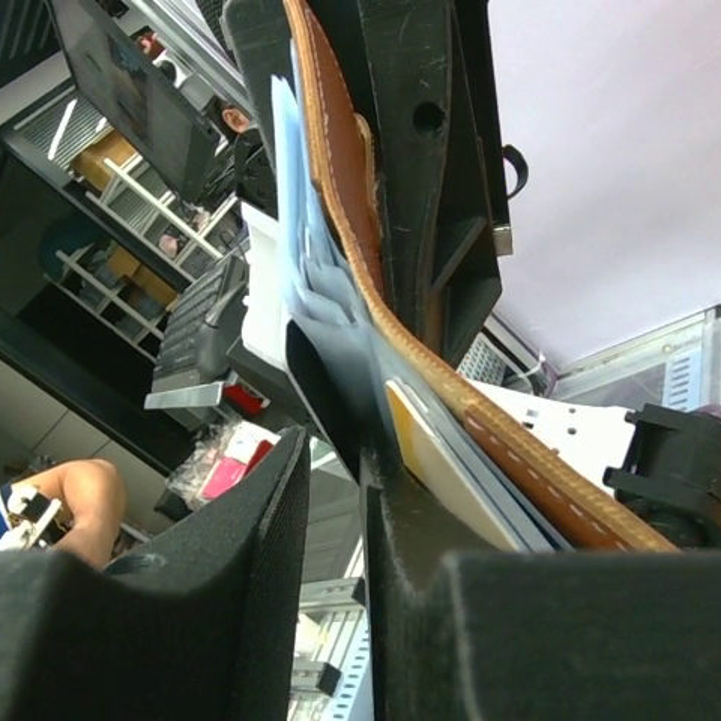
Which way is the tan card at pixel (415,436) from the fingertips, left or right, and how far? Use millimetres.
14 to the right
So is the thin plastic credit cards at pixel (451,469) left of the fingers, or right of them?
right
